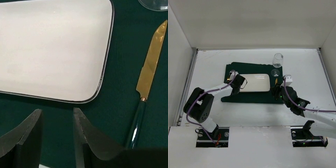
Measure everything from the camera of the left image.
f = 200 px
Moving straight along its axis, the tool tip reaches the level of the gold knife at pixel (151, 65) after 4.0 in.
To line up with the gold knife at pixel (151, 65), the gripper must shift right.
